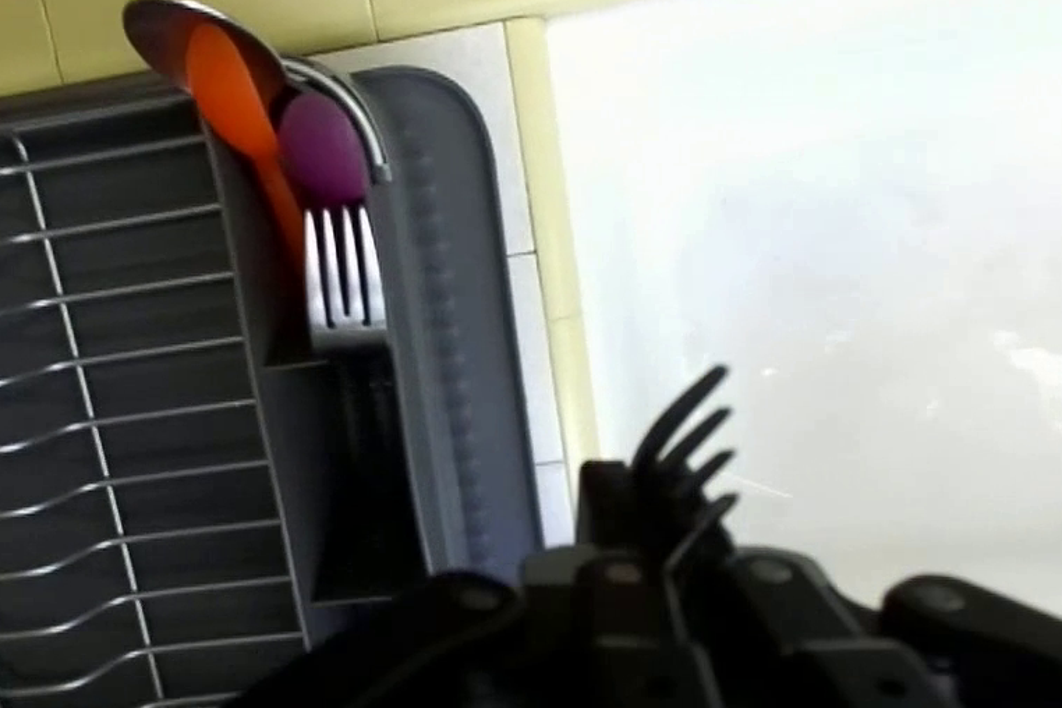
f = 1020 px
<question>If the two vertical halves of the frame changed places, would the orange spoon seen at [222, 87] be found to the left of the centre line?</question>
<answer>no</answer>
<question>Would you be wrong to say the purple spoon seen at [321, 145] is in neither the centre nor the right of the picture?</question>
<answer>no</answer>
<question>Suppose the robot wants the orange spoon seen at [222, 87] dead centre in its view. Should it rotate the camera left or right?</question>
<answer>left</answer>
